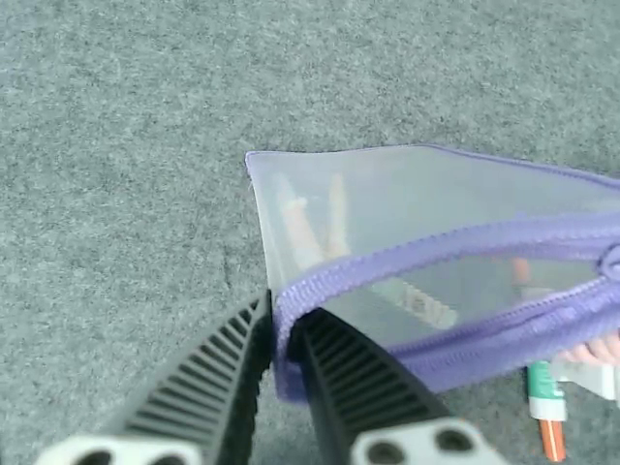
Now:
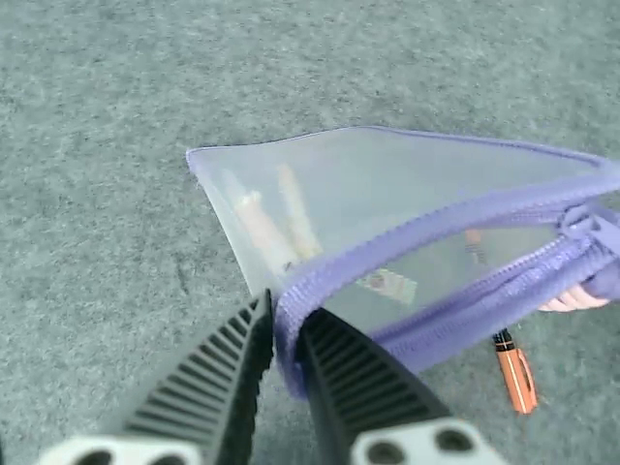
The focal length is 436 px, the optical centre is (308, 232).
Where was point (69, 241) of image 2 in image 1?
[124, 218]
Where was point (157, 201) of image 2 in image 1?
[213, 192]
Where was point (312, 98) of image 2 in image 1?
[377, 115]
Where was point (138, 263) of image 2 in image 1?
[186, 250]
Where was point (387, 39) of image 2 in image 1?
[459, 67]
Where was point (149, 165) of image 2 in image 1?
[211, 156]
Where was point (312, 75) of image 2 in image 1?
[380, 92]
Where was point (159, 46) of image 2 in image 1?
[237, 42]
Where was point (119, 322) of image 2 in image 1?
[160, 304]
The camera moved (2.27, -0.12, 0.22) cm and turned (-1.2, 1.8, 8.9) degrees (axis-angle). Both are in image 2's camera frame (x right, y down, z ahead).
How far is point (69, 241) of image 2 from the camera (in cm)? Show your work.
Same point in image 1: (124, 218)
Lens distortion: small
Corrected for the turn = (124, 218) rotated by (1.2, -1.8, -8.9) degrees = (107, 239)
Shift in x = 107 - 69 = 38 px
Pixels from centre = 107 - 308 = -201 px
Depth = (focal length * move right - pixels from centre * move ahead) / shift = (436 * 2.27 - (-201) * 0.22) / 38 = (989.72 - (-44.22)) / 38 = 1033.94 / 38 = 27.2 cm
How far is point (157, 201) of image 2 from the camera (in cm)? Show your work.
Same point in image 1: (213, 192)
Lens distortion: small
Corrected for the turn = (213, 192) rotated by (1.2, -1.8, -8.9) degrees = (193, 199)
Shift in x = 193 - 157 = 36 px
Pixels from centre = 193 - 308 = -115 px
Depth = (focal length * move right - pixels from centre * move ahead) / shift = (436 * 2.27 - (-115) * 0.22) / 36 = (989.72 - (-25.3)) / 36 = 1015.02 / 36 = 28.2 cm
